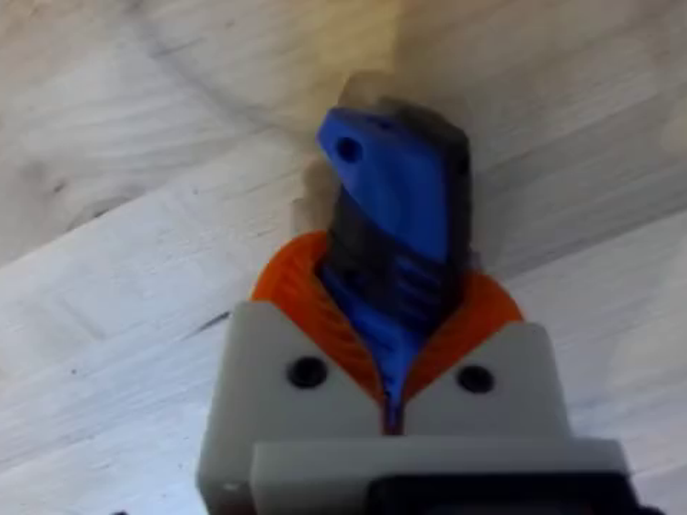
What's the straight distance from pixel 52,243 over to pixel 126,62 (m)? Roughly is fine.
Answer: Straight line: 0.08 m.
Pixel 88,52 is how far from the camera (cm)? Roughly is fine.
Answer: I'd estimate 17 cm.
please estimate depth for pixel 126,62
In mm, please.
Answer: Roughly 173 mm from the viewpoint.
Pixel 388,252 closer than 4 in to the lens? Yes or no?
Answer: no
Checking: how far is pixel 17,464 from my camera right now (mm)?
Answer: Close to 285 mm.
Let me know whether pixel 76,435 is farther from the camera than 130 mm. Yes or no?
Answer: yes
